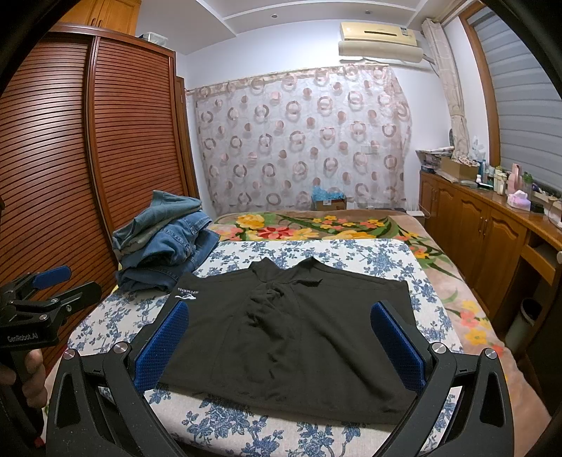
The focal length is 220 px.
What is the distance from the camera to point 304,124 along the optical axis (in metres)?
1.907

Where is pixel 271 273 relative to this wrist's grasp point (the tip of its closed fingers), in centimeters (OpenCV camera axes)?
(-1.0, 0.5, 14.4)

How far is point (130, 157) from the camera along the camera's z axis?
0.911m

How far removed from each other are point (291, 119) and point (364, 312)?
6.981ft

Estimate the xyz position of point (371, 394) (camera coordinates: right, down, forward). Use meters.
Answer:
(0.065, 0.107, 0.115)

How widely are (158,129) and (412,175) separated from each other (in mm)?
2213

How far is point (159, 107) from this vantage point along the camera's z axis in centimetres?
105.0

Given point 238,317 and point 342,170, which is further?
point 342,170

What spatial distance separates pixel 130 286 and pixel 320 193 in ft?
6.404

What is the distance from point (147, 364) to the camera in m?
0.062

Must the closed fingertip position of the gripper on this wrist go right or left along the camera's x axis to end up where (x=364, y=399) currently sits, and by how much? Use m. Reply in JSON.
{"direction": "right", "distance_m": 0.058}

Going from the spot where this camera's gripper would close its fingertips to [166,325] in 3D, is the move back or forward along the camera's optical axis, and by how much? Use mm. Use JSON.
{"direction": "back", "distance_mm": 46}

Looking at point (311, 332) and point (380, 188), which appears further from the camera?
point (380, 188)

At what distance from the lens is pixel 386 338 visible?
0.287 feet

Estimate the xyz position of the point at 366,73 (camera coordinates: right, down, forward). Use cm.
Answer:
(84.8, -163.0, 153.5)

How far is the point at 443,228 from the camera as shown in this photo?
1445 mm

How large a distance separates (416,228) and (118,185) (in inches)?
63.50

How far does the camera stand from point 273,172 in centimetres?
215.3

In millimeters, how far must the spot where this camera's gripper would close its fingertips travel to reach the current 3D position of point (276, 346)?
67

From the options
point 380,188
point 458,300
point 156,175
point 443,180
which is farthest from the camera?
point 380,188

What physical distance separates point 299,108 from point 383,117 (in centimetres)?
82.1

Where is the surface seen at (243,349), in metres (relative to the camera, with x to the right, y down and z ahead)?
(-0.031, 0.094, 0.171)

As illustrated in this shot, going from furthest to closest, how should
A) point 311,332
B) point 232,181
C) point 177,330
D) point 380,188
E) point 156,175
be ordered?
point 232,181
point 380,188
point 156,175
point 311,332
point 177,330

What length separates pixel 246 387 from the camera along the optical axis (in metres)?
0.136

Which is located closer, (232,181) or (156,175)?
(156,175)

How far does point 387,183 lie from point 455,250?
36.99 inches

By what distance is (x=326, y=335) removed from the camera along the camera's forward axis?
0.172m
